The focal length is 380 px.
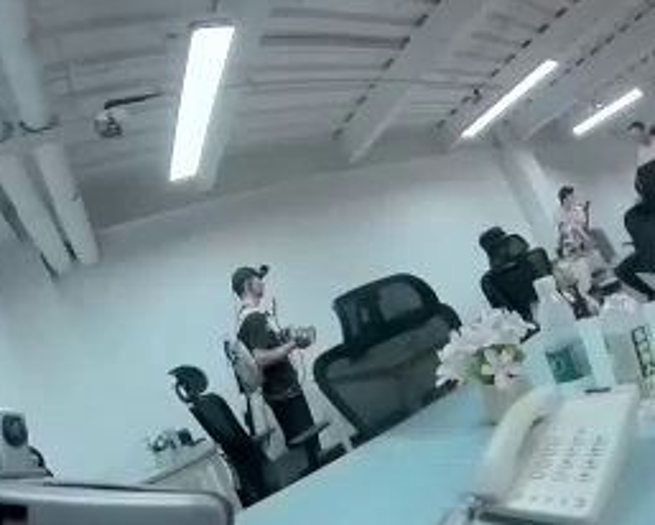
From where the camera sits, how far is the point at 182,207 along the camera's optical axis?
3.295m

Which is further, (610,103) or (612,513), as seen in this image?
(610,103)

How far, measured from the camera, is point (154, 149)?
2.987m

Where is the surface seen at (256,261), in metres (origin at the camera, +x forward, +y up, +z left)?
(3.346, 0.020, 0.619)

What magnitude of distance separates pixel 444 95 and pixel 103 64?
3.299 m

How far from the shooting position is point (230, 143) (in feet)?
11.360

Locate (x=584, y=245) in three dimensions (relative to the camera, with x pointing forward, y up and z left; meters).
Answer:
(3.892, 0.269, -2.787)

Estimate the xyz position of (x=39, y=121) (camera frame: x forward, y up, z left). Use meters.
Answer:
(1.487, 0.704, 1.276)

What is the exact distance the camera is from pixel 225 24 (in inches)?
63.09

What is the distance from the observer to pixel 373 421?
3.088 feet

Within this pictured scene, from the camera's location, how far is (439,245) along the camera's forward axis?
158.67 inches

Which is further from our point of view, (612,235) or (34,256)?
(612,235)

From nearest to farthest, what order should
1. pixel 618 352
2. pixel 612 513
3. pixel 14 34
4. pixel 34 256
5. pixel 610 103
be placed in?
pixel 612 513 → pixel 618 352 → pixel 14 34 → pixel 34 256 → pixel 610 103

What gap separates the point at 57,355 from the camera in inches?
100.10

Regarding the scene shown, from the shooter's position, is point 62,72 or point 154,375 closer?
point 62,72

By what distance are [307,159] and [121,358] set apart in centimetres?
255.6

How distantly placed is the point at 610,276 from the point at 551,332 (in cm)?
398.3

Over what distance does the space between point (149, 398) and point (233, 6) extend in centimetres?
272.7

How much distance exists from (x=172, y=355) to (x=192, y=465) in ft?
4.057

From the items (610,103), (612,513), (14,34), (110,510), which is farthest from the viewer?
(610,103)

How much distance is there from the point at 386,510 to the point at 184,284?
2.887 m

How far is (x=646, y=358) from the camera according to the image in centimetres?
43.1

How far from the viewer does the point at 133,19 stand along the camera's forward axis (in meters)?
1.937
